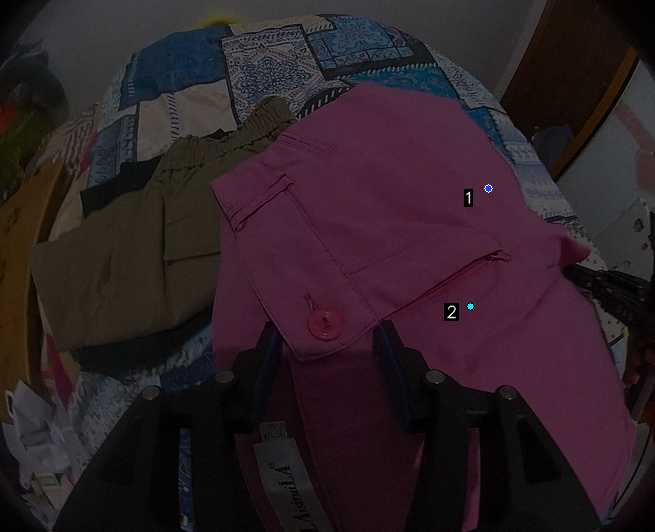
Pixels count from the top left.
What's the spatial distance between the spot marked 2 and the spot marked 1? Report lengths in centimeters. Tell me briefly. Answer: Around 11.0 cm.
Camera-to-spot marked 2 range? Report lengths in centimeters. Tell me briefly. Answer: The spot marked 2 sits about 11.6 cm away.
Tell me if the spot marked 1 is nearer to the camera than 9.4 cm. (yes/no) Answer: No.
